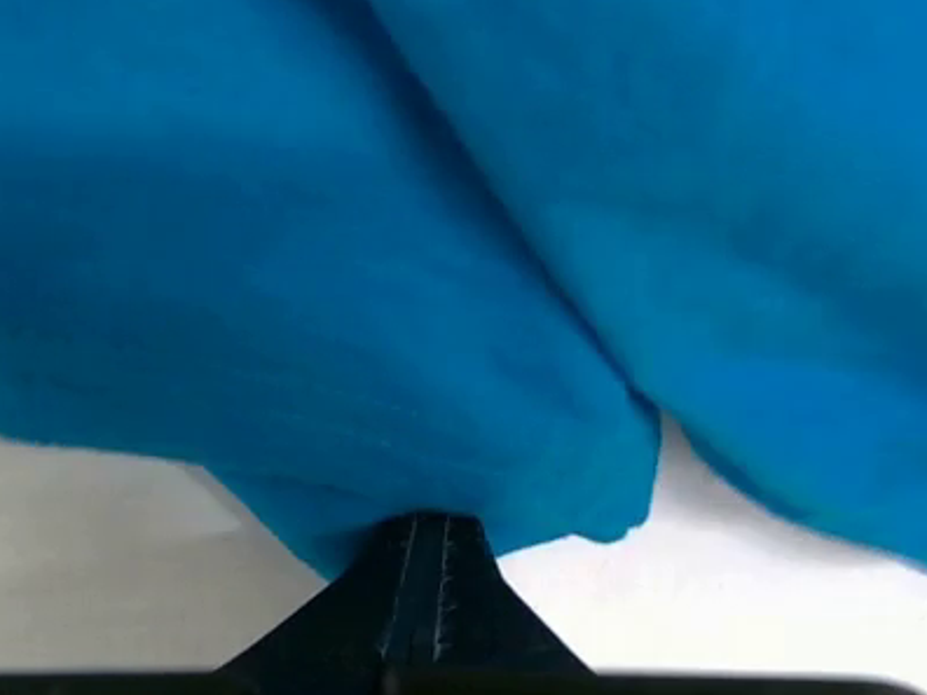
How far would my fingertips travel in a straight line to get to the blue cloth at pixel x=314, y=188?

0.056 m

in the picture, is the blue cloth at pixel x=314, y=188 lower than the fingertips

no

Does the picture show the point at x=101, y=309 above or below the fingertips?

above

